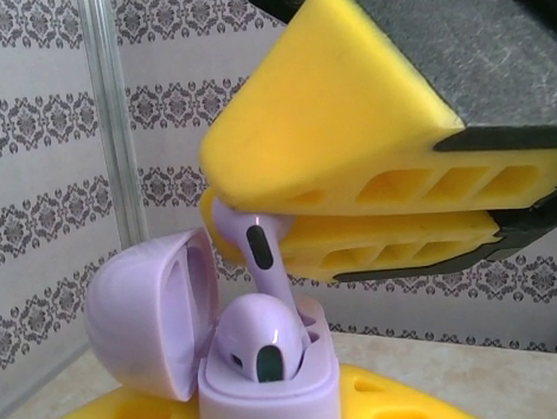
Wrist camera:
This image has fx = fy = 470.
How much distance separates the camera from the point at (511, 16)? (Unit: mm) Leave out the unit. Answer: 80
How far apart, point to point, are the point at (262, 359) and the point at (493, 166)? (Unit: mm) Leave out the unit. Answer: 49
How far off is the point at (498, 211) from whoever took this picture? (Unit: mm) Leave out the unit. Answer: 107
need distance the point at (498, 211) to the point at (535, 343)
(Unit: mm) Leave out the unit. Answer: 680
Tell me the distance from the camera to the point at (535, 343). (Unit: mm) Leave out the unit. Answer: 674
